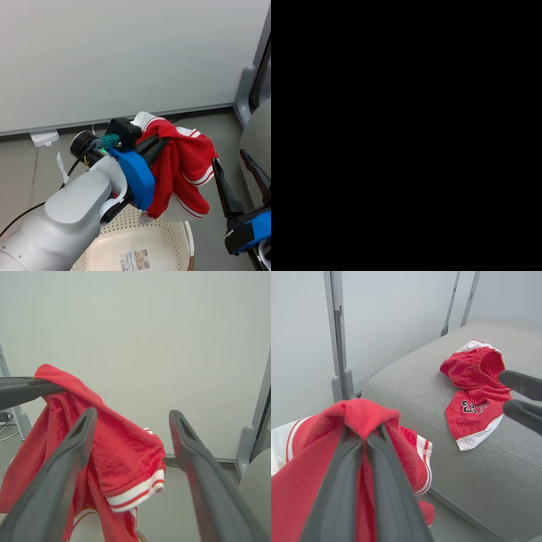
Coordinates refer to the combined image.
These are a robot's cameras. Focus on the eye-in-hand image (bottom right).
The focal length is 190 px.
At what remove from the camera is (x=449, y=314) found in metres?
1.55

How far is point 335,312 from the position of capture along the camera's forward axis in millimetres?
620

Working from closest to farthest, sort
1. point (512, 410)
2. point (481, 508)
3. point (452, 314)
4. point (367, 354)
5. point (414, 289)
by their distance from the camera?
point (512, 410)
point (481, 508)
point (367, 354)
point (414, 289)
point (452, 314)

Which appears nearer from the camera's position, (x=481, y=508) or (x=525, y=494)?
(x=525, y=494)

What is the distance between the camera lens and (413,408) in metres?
0.48

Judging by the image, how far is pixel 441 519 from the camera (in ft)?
1.95

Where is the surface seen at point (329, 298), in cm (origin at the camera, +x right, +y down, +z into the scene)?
(-25.3, -36.2, 56.0)

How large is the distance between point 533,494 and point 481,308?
136.6 cm

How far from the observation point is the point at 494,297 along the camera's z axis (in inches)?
51.95

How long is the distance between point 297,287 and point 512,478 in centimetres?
69.7

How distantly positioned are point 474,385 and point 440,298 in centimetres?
107.9

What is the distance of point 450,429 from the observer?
1.424 ft

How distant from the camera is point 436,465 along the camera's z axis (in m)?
0.49

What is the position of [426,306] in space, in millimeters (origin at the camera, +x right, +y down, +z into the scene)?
(124, -626, 1171)

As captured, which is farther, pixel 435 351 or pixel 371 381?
pixel 435 351

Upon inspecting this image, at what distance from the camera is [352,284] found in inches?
24.28

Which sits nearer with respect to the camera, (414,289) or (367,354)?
(367,354)

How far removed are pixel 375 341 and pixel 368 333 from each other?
78 mm

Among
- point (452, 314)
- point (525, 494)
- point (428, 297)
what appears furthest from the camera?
point (452, 314)

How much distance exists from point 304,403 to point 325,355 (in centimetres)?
19.9

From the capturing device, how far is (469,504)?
48.4 centimetres

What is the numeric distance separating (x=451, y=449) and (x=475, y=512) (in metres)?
0.17

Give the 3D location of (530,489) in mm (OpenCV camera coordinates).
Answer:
(228, 155, 389)
